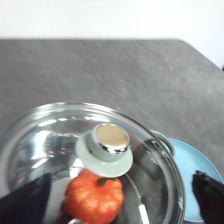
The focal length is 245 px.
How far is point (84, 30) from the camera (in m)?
0.824
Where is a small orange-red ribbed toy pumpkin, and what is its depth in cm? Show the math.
Position in the image: (93, 198)
Opposite edges: (66, 191), (120, 207)
Size in the image = √((120 - 66)² + (207 - 191)²) = 56 px
Physical size ≈ 7.8 cm
Depth = focal length · physical size / size in the image = 245 · 7.8 / 56 = 34.1 cm
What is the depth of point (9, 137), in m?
0.308
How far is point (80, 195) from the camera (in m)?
0.323
